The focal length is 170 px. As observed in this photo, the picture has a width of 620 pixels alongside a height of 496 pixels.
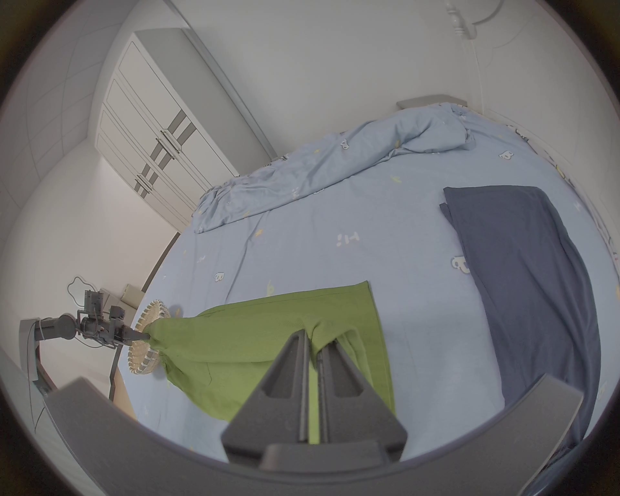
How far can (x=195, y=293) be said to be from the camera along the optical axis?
1.630 feet

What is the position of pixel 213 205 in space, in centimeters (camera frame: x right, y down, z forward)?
(-54.2, -24.3, 85.0)

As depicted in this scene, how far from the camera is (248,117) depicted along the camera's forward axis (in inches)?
47.04

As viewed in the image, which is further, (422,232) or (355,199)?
(355,199)

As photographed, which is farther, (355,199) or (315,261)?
(355,199)

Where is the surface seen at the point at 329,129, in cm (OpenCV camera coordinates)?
(17.2, -100.6, 122.8)

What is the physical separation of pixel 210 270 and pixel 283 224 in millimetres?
314

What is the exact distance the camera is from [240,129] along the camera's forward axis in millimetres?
1167

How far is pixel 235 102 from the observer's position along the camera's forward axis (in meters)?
1.088

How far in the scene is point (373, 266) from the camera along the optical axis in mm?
286

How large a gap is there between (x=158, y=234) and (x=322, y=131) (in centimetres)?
355.9

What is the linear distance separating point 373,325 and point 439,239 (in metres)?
0.193

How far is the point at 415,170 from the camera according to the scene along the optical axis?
390mm

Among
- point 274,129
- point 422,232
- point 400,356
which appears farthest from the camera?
point 274,129

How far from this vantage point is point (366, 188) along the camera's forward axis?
1.416 feet

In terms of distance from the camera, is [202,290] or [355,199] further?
[202,290]

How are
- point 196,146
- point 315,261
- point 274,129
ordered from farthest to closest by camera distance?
point 274,129 > point 196,146 > point 315,261

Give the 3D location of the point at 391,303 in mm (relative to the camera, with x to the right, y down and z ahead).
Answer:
(127, 83, 234)

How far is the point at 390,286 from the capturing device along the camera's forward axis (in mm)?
251

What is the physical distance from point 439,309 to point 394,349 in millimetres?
86

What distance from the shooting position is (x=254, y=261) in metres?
0.448

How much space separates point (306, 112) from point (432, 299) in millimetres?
1523

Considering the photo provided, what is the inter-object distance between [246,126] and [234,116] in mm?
147
